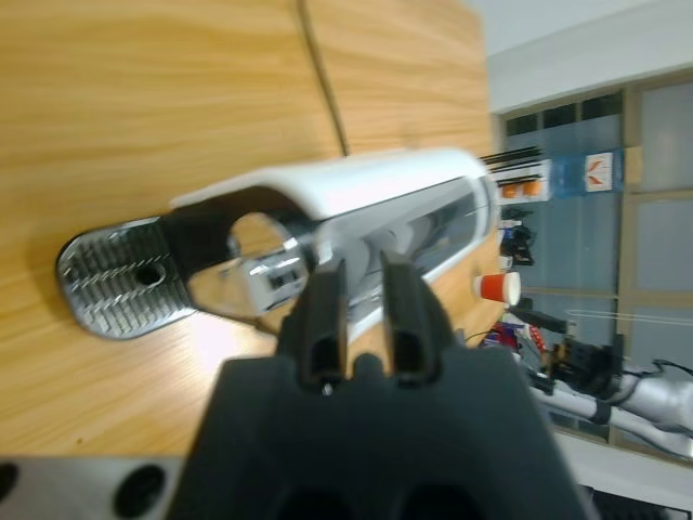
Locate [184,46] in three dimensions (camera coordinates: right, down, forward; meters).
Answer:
(-0.151, -0.209, 0.282)

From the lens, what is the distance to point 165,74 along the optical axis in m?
0.272

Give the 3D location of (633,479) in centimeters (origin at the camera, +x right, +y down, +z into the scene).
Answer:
(213.1, 151.1, 236.9)

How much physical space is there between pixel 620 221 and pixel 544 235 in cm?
48.8

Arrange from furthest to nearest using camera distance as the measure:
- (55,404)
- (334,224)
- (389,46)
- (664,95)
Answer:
(664,95) → (389,46) → (55,404) → (334,224)

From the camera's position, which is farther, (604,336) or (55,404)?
(604,336)

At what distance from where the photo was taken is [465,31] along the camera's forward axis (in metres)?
0.711

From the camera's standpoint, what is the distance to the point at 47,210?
0.220 meters

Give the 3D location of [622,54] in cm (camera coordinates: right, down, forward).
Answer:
(152.1, -128.2, 175.9)

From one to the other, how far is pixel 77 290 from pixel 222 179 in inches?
6.18

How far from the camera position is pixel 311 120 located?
0.396 meters

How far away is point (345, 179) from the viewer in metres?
0.156

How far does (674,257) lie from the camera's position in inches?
83.56

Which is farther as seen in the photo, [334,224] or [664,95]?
[664,95]

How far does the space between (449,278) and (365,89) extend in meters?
0.413

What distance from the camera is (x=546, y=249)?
259.3 cm

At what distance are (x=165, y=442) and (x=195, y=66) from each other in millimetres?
341

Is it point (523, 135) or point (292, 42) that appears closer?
point (292, 42)

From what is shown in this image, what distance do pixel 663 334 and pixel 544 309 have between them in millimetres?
790

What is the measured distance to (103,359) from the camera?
0.822ft

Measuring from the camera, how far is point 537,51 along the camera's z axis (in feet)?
6.542

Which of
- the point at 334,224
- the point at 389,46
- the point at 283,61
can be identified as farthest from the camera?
the point at 389,46

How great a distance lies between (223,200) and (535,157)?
486 mm
